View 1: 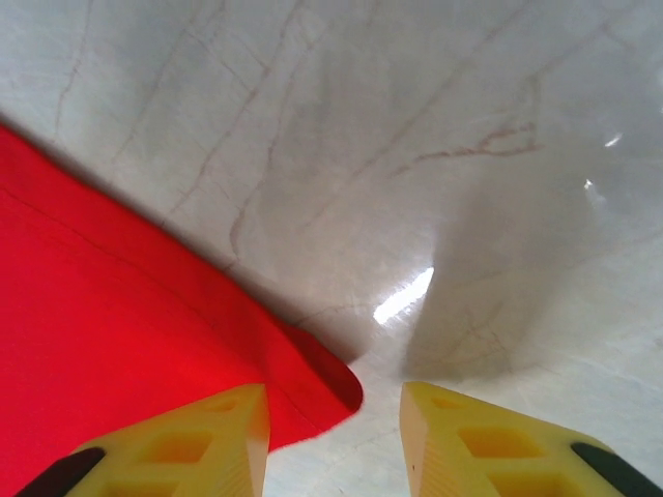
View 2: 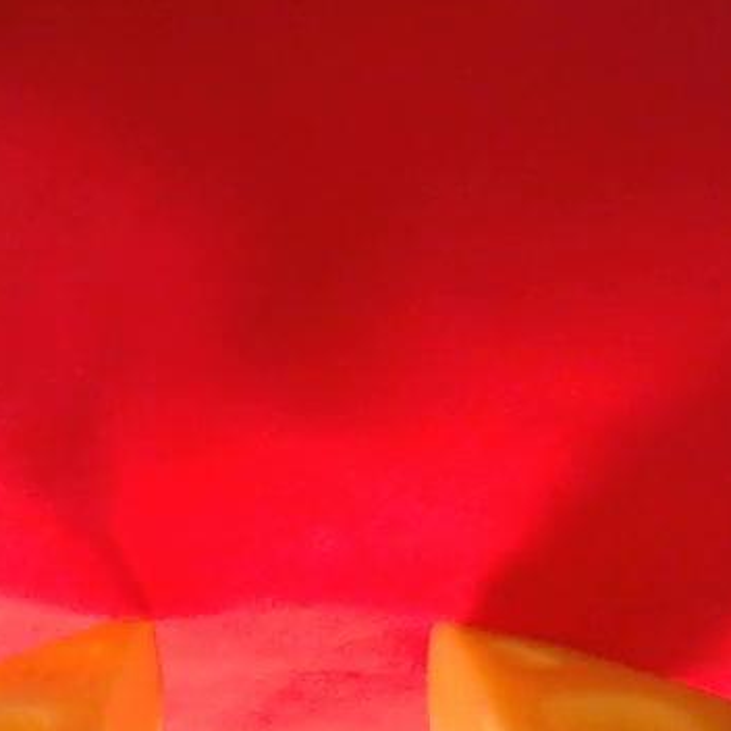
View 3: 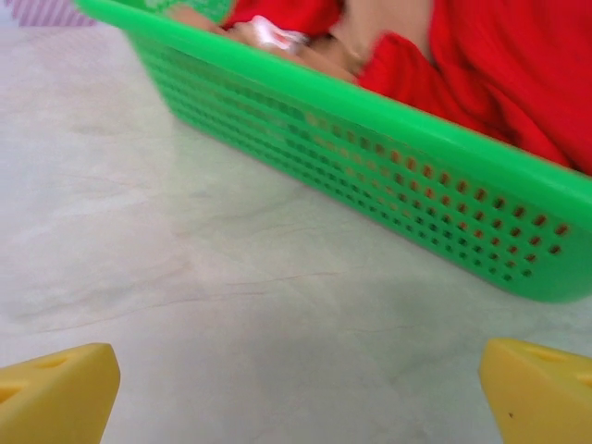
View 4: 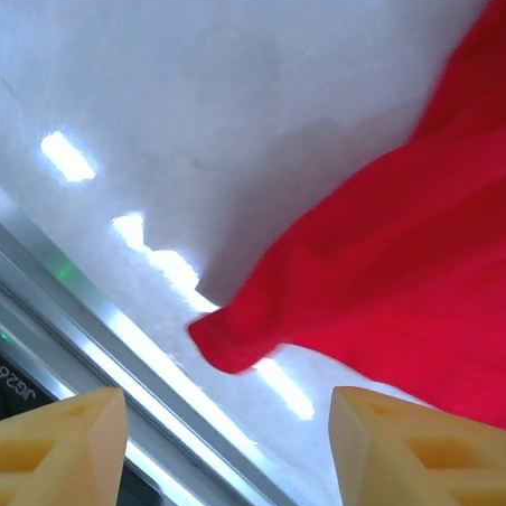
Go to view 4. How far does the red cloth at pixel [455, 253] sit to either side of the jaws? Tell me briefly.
Roughly 7.0 centimeters right for the red cloth at pixel [455, 253].
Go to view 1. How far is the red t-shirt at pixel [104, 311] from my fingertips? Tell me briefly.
Distance is 6.2 centimeters.
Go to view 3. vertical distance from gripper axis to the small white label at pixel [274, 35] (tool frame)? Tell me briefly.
Moving 7.7 centimeters up aligns it.
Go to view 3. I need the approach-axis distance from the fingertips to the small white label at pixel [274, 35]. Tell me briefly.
14.2 centimeters in the pointing direction.
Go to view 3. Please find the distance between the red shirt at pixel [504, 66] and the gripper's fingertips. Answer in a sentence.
The fingertips are 14.8 centimeters from the red shirt at pixel [504, 66].
